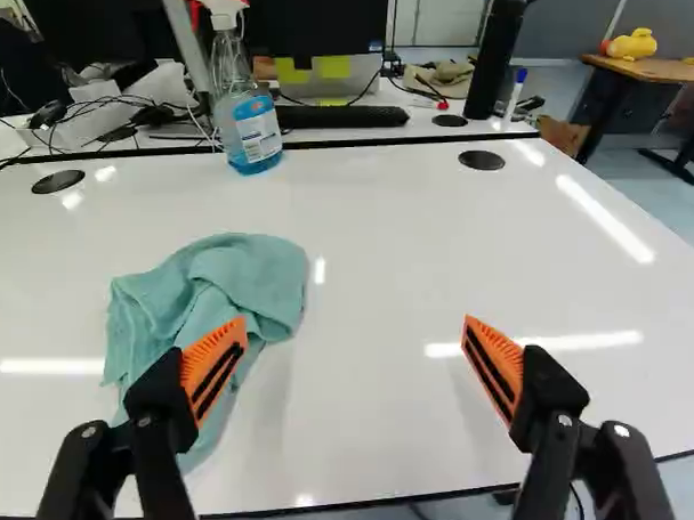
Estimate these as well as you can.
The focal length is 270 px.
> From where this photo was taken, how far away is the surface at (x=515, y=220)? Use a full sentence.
The camera sees the surface at (x=515, y=220) at a depth of 401mm.
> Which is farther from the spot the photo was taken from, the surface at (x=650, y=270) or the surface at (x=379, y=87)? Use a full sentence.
Of the surface at (x=650, y=270) and the surface at (x=379, y=87), the one sitting further away is the surface at (x=379, y=87).
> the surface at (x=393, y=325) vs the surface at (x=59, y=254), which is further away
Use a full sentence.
Out of the surface at (x=393, y=325) and the surface at (x=59, y=254), the one further from the camera is the surface at (x=59, y=254).
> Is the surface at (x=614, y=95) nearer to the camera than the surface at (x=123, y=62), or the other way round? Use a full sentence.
Looking at the surface at (x=123, y=62) and the surface at (x=614, y=95), what sits nearer the lens is the surface at (x=123, y=62).
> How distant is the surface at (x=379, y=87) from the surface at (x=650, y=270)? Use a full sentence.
The distance from the surface at (x=650, y=270) to the surface at (x=379, y=87) is 886mm.
